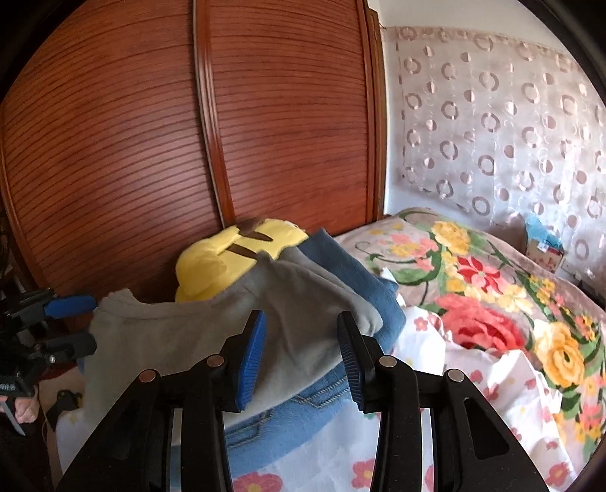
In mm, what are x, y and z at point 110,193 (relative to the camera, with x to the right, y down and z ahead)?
(-592, -208, 538)

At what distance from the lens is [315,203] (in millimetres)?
1098

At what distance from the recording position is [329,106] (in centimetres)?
91.6

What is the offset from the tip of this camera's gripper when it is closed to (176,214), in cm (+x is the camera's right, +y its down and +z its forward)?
(-42.5, -19.7, 58.9)

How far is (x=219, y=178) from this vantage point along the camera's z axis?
0.76 metres

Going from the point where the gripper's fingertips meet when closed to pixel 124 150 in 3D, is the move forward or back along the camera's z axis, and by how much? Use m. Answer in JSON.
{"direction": "forward", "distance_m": 0.385}

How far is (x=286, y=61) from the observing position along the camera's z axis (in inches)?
27.56

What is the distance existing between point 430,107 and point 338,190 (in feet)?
2.42

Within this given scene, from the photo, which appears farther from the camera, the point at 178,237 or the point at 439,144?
the point at 439,144

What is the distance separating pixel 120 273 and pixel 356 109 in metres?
1.26

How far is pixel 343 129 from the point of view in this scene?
3.347ft

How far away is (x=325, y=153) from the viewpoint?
101.8cm

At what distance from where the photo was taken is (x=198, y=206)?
2.495 feet

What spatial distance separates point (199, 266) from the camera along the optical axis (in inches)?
22.38

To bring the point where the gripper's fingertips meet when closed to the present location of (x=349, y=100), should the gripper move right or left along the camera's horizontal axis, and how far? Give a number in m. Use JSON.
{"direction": "right", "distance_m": 0.229}

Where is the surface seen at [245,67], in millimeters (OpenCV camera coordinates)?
(-201, -695, 628)

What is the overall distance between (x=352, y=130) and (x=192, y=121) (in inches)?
30.47

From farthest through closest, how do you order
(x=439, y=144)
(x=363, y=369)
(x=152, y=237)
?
1. (x=439, y=144)
2. (x=152, y=237)
3. (x=363, y=369)

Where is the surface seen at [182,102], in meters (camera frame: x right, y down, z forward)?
(-0.380, -0.506, 0.567)

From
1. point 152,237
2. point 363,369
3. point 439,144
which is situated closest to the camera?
point 363,369

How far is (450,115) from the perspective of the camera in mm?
905

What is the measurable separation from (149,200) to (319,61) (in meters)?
0.89

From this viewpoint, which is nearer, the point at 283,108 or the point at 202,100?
the point at 202,100

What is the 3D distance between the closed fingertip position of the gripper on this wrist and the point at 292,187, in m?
0.93

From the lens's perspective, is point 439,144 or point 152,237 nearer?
point 152,237

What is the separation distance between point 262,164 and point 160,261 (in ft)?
1.71

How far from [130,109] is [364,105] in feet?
3.48
